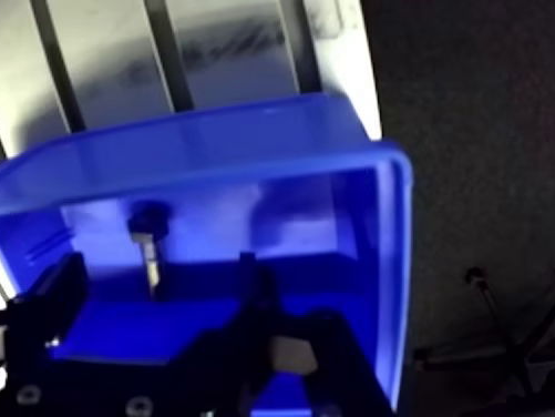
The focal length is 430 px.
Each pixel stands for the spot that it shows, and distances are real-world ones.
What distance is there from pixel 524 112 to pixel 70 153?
3.747ft

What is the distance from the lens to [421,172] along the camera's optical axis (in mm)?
1072

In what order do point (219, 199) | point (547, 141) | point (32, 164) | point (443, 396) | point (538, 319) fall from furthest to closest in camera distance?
point (443, 396) > point (538, 319) > point (547, 141) > point (219, 199) > point (32, 164)

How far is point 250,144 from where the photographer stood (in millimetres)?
108

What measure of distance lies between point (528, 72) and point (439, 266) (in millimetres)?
621

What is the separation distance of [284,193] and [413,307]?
1236 millimetres

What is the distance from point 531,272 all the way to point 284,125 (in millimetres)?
1400

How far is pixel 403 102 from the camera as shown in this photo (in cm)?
98.8

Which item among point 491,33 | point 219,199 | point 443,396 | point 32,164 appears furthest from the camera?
point 443,396

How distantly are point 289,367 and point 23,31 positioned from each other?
17.0 cm

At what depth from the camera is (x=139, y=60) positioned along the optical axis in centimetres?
15.4

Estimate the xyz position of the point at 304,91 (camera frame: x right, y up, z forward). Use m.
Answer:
(0.011, 0.045, 0.161)

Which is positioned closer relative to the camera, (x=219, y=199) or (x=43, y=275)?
(x=43, y=275)

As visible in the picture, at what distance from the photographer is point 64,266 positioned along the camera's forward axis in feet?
0.474

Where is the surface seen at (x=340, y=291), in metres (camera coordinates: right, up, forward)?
(0.029, -0.037, 0.191)

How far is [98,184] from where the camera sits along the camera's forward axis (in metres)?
0.100

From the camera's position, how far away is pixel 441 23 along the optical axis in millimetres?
892

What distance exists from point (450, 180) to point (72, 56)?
1.077 metres

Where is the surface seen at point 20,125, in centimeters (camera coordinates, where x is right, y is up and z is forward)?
(-11.8, 4.0, 16.9)

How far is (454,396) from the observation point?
142.3cm

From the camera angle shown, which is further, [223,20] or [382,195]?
[223,20]

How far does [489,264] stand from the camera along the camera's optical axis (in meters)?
1.203
